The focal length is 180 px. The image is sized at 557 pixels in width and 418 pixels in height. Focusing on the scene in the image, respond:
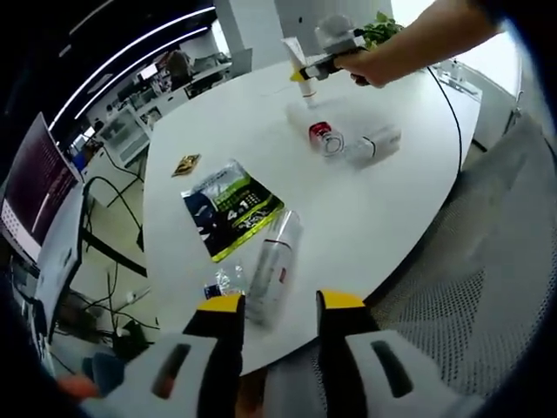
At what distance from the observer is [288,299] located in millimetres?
174

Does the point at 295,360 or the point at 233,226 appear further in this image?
the point at 233,226

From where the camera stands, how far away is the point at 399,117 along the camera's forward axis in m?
0.33

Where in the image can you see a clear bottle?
[372,145]

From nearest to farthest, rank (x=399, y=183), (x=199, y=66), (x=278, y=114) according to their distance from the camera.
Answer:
(x=399, y=183), (x=278, y=114), (x=199, y=66)

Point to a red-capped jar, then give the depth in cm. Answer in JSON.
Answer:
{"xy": [324, 137], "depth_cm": 27.1}

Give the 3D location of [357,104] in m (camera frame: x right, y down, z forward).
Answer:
(0.192, -0.268, 0.384)

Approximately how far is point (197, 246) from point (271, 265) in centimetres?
12.5

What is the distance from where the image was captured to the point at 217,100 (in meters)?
0.64

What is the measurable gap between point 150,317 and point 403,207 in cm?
147.0

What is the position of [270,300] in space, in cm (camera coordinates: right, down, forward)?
(-1.1, 8.6, 15.8)

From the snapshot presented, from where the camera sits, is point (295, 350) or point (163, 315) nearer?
point (295, 350)

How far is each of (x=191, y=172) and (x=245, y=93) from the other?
44.4cm

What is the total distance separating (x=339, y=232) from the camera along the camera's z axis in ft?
0.67

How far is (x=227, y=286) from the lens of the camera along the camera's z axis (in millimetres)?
195

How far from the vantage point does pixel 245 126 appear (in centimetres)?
40.7

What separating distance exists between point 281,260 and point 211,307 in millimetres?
99

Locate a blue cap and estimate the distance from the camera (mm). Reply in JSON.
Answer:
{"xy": [212, 290], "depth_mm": 194}

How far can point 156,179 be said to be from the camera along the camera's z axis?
0.38 metres

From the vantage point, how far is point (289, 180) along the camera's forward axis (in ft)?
0.88

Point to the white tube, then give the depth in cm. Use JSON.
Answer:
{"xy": [296, 54], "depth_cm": 28.7}

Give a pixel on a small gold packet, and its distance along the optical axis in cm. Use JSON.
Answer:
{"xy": [185, 164], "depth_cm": 36.9}

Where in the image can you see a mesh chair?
(487, 261)
